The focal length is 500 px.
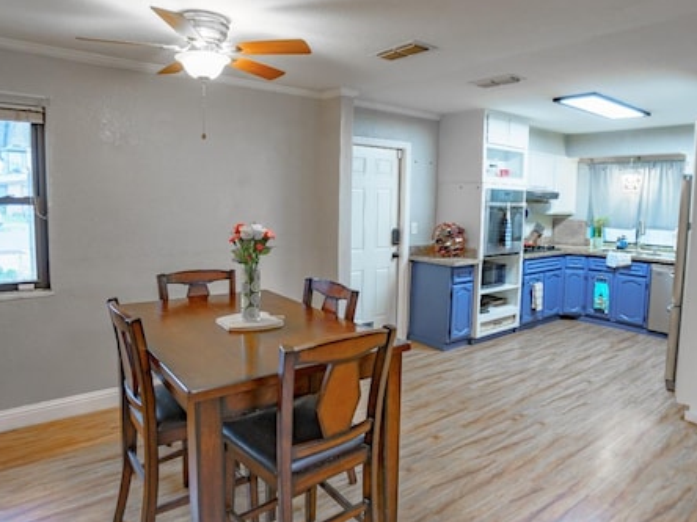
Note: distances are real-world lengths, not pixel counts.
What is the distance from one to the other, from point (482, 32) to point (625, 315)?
4.22 metres

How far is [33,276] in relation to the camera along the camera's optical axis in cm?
336

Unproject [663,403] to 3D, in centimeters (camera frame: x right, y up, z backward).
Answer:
(236, -107, -361)

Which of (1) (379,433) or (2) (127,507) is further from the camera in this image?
(2) (127,507)

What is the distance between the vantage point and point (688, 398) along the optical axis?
3.34m

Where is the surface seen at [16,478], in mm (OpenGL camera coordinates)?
(-1741, -1145, -2766)

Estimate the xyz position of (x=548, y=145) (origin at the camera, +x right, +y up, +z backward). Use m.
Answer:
(2.55, 1.48, -6.10)

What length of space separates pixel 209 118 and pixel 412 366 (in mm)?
2689

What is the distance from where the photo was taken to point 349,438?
6.04 ft

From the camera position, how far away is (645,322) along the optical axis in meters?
5.33

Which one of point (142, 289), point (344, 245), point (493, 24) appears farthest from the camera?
point (344, 245)

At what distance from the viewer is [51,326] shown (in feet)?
11.1

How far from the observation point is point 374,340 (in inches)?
68.0

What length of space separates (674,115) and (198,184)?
456 cm

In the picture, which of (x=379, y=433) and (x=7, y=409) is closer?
(x=379, y=433)

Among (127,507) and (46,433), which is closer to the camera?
(127,507)

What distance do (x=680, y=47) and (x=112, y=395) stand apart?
14.0ft

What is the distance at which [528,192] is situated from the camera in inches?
225

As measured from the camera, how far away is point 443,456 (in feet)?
9.56

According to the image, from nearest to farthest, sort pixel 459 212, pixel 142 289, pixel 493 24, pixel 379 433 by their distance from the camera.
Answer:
pixel 379 433 < pixel 493 24 < pixel 142 289 < pixel 459 212

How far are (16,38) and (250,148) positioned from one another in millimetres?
1608

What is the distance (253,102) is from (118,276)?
168 centimetres

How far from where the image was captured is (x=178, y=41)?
299 centimetres
